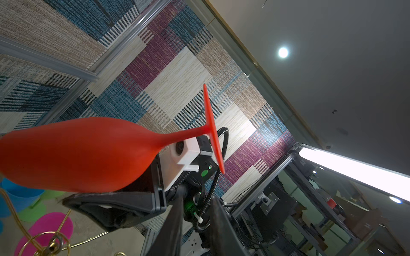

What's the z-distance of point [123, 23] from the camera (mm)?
Close to 628 millimeters.
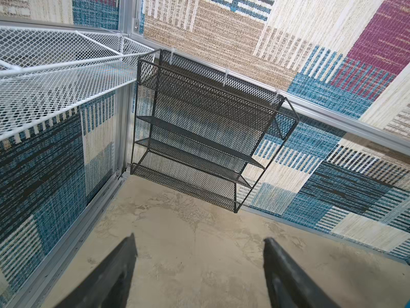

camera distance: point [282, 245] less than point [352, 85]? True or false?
false
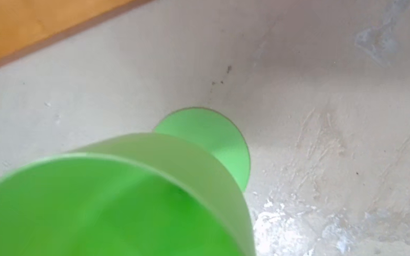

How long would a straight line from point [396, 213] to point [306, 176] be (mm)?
roughly 70 millimeters
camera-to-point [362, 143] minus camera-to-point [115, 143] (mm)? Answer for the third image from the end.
1841 millimeters behind.
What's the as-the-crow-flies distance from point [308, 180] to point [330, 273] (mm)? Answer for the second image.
My estimate is 263 millimeters.
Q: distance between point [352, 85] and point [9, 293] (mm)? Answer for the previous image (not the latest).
Just about 855 millimeters.
